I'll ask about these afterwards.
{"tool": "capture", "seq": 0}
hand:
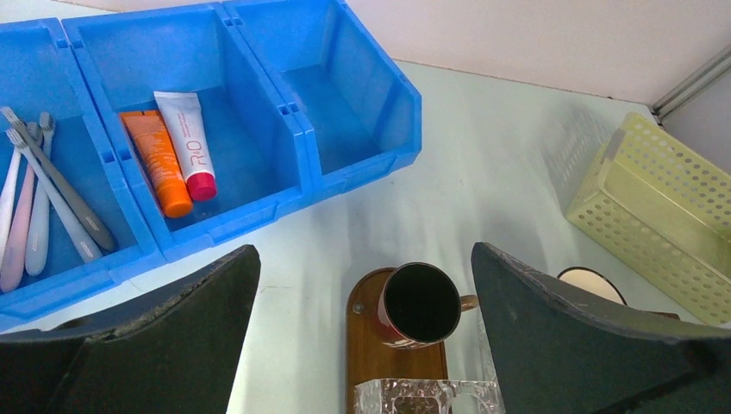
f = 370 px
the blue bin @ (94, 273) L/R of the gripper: left
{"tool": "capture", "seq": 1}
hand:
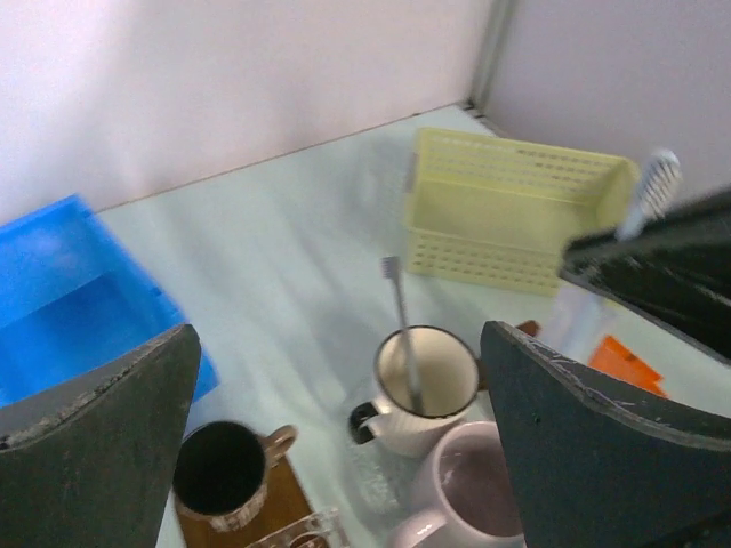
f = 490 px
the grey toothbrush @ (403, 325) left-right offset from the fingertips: right: 5.4cm
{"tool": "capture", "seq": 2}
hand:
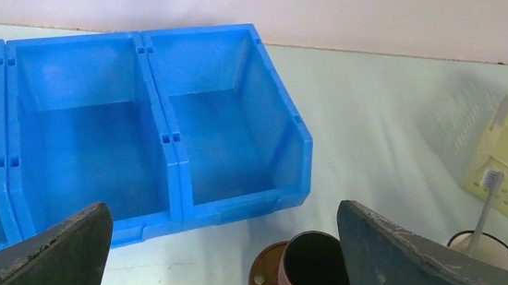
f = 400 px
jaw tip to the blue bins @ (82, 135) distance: 42.3cm
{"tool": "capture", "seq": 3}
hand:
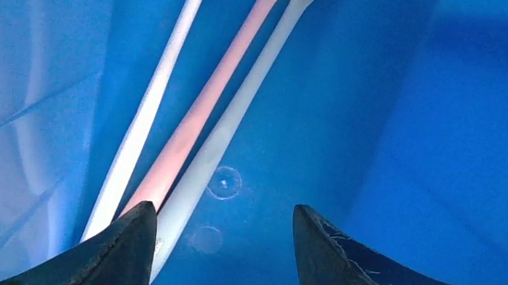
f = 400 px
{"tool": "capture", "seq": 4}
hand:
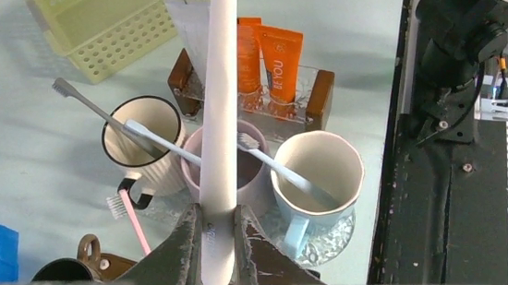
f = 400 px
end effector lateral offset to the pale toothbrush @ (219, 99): left: 0.1cm
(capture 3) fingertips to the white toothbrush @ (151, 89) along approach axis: 4.6cm
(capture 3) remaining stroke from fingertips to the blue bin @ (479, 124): 1.3cm
